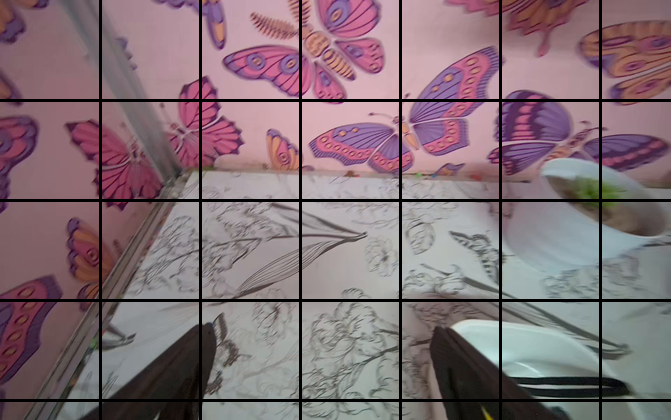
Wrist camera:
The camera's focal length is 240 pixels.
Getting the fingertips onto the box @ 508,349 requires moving 19.8 cm to the right, 15.8 cm down and 10.1 cm forward.
